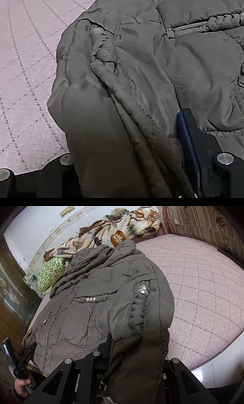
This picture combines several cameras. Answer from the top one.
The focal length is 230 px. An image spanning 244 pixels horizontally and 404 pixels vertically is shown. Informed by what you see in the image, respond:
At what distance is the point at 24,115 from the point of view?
0.179 meters

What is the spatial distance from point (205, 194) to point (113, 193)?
32 mm

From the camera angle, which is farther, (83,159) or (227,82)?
(227,82)

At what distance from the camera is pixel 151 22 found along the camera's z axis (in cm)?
16.3

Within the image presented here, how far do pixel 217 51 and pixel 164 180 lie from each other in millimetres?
89

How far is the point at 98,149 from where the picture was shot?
3.41 inches

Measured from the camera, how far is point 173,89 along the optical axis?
12.2 centimetres

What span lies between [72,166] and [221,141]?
0.222 feet

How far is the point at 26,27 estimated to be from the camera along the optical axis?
293 mm

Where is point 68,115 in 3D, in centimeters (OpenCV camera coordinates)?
(-2.3, 0.7, 9.6)

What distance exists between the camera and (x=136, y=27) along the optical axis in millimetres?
157

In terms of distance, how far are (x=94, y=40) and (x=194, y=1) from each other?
0.298 ft

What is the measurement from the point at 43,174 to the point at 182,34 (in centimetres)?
12.5

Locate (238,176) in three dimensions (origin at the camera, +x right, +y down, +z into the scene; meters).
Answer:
(0.038, 0.028, 0.067)

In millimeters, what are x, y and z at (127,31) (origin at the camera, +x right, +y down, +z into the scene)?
(3, -47, 156)

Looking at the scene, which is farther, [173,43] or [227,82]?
[173,43]

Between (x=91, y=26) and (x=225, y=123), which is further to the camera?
(x=91, y=26)

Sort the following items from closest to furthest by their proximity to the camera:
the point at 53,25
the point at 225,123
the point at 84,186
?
the point at 84,186 < the point at 225,123 < the point at 53,25

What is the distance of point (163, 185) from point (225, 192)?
2.3 centimetres

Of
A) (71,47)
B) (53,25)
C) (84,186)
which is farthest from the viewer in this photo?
(53,25)

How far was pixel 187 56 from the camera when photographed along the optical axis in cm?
13.4

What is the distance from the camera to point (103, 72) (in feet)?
0.359

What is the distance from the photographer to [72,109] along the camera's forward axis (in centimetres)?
9.6
